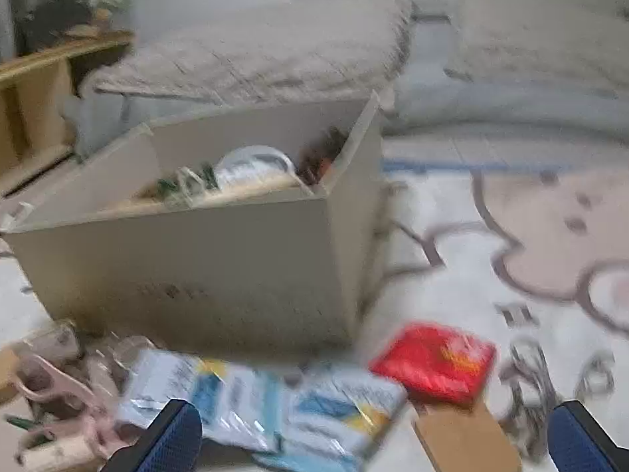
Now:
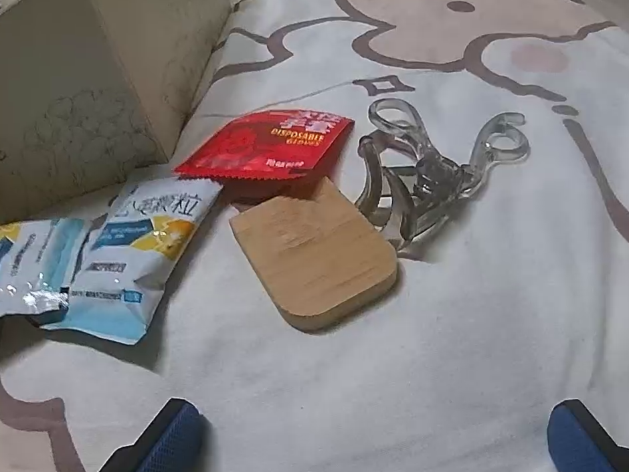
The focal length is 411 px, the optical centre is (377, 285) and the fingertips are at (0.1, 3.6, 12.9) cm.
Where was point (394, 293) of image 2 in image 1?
out of view
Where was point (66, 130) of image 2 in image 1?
[274, 303]
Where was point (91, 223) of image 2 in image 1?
[286, 381]
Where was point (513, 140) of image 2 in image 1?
[603, 377]
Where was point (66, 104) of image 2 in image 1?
[282, 286]
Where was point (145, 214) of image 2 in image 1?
[349, 397]
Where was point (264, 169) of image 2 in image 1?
[439, 386]
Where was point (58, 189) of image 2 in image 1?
[249, 339]
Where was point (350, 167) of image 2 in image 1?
[494, 390]
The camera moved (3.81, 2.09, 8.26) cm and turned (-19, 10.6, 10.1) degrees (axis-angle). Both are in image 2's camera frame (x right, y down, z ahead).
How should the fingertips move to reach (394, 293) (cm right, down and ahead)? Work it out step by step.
In image 1: out of view, so can't triangulate
Estimated depth ≈ 12.7 cm
Right of the camera = (x − centre x) × depth / focal length = (394 − 377) × 12.7 / 411 = 0.5 cm
Down from the camera = (y − centre y) × depth / focal length = (293 − 285) × 12.7 / 411 = 0.2 cm
Offset = (right, down, depth) − fingertips = (0.5, 0.2, 12.7) − (0.1, 3.6, 12.9) = (0.4, -3.4, -0.2) cm
Between the fingers? no
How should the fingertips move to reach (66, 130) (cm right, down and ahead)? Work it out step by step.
In image 1: (274, 303)
Lens distortion: too large to triangulate
Estimated depth ≈ 14.5 cm
Right of the camera ≈ -15.0 cm
Down from the camera ≈ -7.5 cm
Offset = (right, down, depth) − fingertips = (-15.0, -7.5, 14.5) − (0.1, 3.6, 12.9) = (-15.1, -11.1, 1.6) cm
Between the fingers? no
